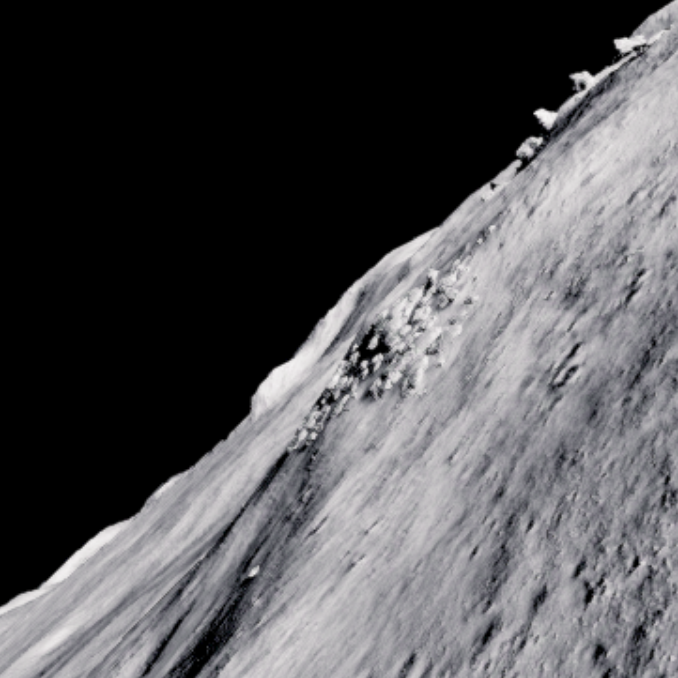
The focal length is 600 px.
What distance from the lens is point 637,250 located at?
61.5 feet

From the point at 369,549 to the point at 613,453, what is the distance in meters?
8.53

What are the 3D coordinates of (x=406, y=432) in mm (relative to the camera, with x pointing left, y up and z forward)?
(-2726, -3734, 22948)

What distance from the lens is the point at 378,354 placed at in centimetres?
3336

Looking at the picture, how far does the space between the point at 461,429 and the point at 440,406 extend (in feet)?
10.1

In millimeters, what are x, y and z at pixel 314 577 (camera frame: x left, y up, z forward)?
(737, -7785, 18742)

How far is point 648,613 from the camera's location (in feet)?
26.3

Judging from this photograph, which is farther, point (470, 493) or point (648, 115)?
point (648, 115)

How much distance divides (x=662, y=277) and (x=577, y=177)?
13.4 m

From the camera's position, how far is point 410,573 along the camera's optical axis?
569 inches

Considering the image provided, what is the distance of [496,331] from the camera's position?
23.2m

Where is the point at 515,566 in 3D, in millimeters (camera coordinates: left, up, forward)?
(-3616, -4626, 11377)

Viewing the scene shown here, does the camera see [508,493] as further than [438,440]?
No

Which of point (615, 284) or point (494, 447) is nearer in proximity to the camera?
point (494, 447)

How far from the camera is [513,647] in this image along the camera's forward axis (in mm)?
9620

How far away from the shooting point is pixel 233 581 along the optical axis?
28.0 meters

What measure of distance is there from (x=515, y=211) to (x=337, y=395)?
14.0m

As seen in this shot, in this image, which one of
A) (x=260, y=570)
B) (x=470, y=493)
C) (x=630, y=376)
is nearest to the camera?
(x=630, y=376)

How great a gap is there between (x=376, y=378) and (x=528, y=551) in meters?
19.8

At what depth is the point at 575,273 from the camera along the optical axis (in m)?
21.2

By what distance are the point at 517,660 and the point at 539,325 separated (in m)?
13.0

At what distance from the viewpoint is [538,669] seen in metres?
8.79

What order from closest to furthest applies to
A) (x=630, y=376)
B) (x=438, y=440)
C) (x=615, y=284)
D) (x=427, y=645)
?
(x=427, y=645) → (x=630, y=376) → (x=615, y=284) → (x=438, y=440)
